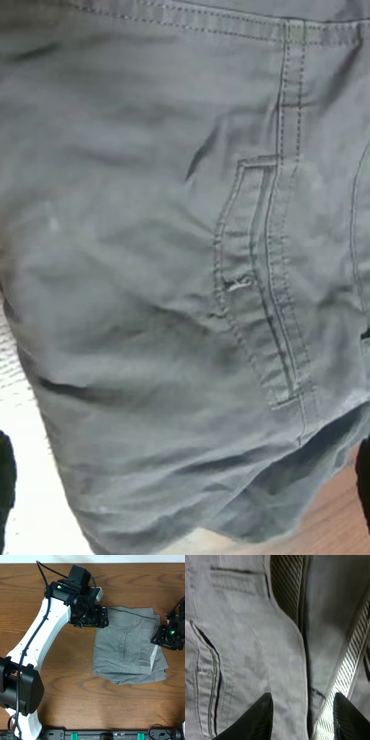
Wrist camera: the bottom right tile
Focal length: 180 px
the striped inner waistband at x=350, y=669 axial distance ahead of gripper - 3.1 cm.
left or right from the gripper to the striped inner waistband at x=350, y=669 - Right.
